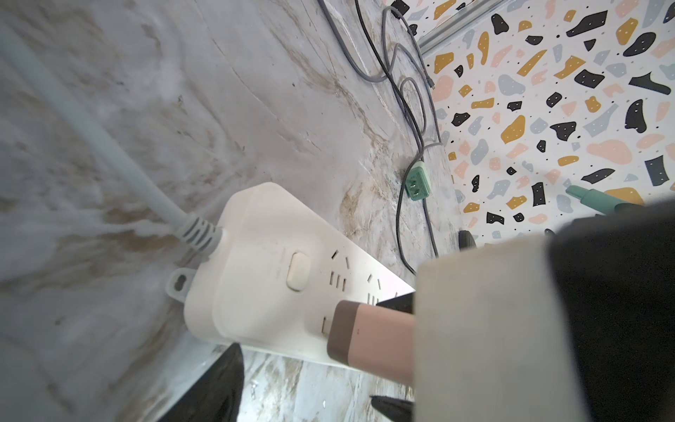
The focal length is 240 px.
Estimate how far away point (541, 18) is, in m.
0.523
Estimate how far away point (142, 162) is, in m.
0.104
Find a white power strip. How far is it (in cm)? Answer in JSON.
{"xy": [244, 306], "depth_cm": 9.3}
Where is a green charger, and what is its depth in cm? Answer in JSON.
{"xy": [418, 186], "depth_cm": 32.6}
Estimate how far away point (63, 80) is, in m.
0.090
